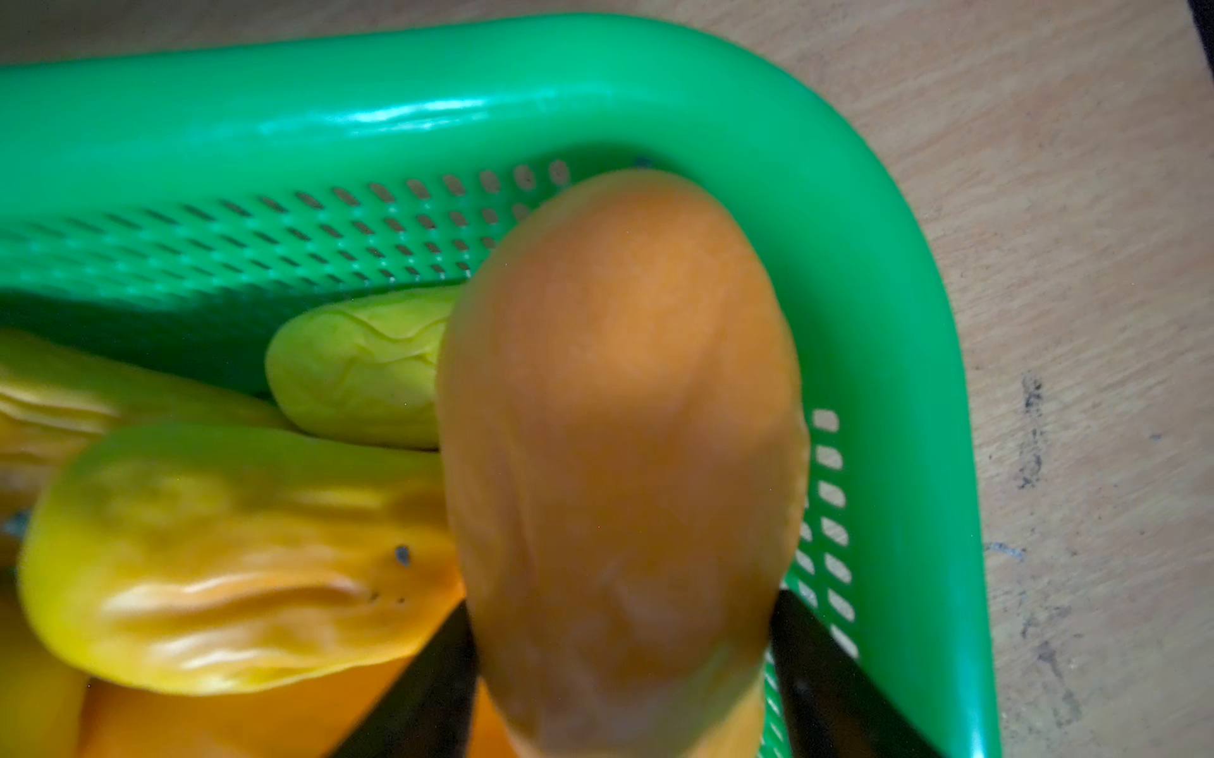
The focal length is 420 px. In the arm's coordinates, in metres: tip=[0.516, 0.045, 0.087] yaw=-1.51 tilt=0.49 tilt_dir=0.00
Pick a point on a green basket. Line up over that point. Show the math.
Green basket: pixel (225, 187)
Where the gripper would land: (611, 518)
Offset right in the image ≈ -0.078 m
Offset up in the image ≈ 0.085 m
Image right, in the arm's axes = (cos(yaw), sin(yaw)) = (cos(-1.51), sin(-1.51)) = (0.061, -0.998)
Image up, in the arm's axes = (-sin(yaw), cos(yaw)) = (0.998, 0.061)
Move = offset right × image right + offset up × image up = -0.078 × (0.061, -0.998) + 0.085 × (0.998, 0.061) = (0.080, 0.083) m
Target = tip + move = (0.516, 0.045) + (0.080, 0.083) = (0.596, 0.128) m
Distance to move = √(0.080² + 0.083²) = 0.115 m
Already lined up (within 0.02 m)? 0.115 ≥ 0.02, so no
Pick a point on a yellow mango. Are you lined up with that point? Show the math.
Yellow mango: pixel (234, 559)
Where the gripper would land: (611, 518)
Offset right in the image ≈ -0.081 m
Offset up in the image ≈ 0.015 m (measured parallel to the ground, though from here the point appears below the landing spot)
Image right, in the arm's axes = (cos(yaw), sin(yaw)) = (cos(-1.51), sin(-1.51)) = (0.061, -0.998)
Image up, in the arm's axes = (-sin(yaw), cos(yaw)) = (0.998, 0.061)
Move = offset right × image right + offset up × image up = -0.081 × (0.061, -0.998) + 0.015 × (0.998, 0.061) = (0.010, 0.082) m
Target = tip + move = (0.516, 0.045) + (0.010, 0.082) = (0.526, 0.127) m
Distance to move = √(0.010² + 0.082²) = 0.083 m
Lined up (within 0.02 m)? 0.083 ≥ 0.02, so no
